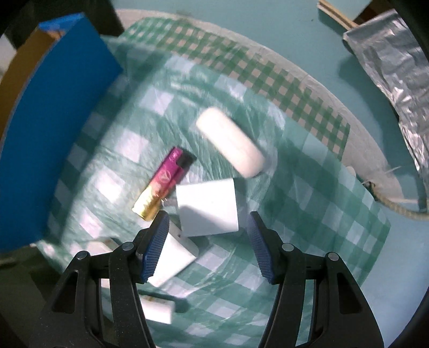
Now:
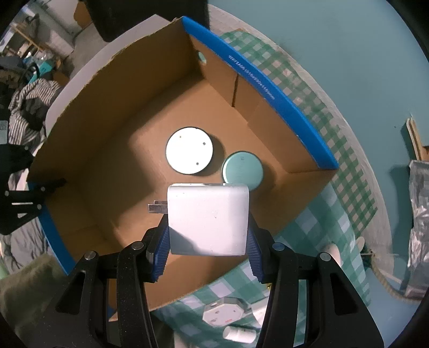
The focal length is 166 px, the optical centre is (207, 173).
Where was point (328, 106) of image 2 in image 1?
[241, 42]
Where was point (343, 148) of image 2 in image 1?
[274, 73]
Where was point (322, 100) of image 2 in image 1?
[232, 39]
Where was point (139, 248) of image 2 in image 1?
on the gripper
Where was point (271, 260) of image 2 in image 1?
on the gripper
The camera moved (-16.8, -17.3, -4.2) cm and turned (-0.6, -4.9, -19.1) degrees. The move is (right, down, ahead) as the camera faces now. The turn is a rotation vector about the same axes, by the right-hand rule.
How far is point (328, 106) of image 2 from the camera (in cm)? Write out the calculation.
In image 1: (241, 42)
Lens distortion: too large to triangulate
Depth by eye ≈ 51.9 cm
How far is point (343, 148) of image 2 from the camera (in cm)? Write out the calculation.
In image 1: (274, 73)
Lens distortion: too large to triangulate
Depth by eye ≈ 52.3 cm
